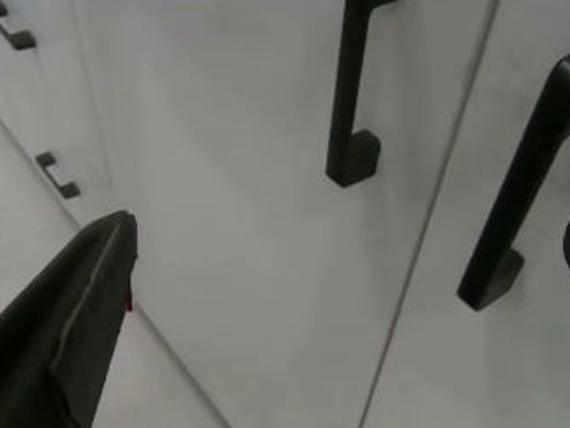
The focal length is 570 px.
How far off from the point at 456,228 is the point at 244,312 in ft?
0.868

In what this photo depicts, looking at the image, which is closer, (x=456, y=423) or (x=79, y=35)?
(x=456, y=423)

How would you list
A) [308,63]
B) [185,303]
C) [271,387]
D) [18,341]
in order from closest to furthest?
[18,341] < [308,63] < [271,387] < [185,303]

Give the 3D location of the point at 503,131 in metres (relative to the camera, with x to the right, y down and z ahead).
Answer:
(0.074, -0.028, 0.191)

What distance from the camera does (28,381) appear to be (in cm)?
8.3

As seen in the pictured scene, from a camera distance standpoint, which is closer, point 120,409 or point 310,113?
point 310,113

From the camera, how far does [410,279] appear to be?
0.264m

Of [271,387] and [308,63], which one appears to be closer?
[308,63]

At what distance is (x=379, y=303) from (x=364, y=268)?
0.020 meters

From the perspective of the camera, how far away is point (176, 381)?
33.06 inches

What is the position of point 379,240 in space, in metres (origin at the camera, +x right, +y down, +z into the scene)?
(0.046, 0.013, 0.274)

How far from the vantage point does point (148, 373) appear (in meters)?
0.850

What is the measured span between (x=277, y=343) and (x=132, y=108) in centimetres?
23.7

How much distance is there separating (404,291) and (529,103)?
12.1 cm

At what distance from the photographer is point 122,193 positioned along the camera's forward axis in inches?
25.12

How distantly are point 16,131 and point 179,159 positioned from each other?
0.743 meters

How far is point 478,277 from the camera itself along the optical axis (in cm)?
19.8

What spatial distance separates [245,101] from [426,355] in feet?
0.563

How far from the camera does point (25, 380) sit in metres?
0.083

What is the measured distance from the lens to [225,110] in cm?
35.7

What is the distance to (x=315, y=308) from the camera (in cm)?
35.5

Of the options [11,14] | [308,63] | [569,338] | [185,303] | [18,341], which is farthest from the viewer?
[11,14]

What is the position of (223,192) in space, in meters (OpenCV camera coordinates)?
(-0.043, -0.015, 0.406)
